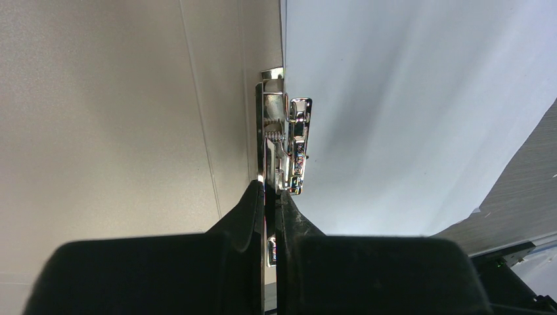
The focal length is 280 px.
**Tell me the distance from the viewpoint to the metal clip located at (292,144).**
0.149 metres.

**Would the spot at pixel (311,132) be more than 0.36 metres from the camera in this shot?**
No.

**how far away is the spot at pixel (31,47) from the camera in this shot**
0.093 metres.

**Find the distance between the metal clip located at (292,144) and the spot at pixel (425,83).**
0.083 metres.

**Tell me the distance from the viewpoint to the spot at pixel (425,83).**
0.158 metres.

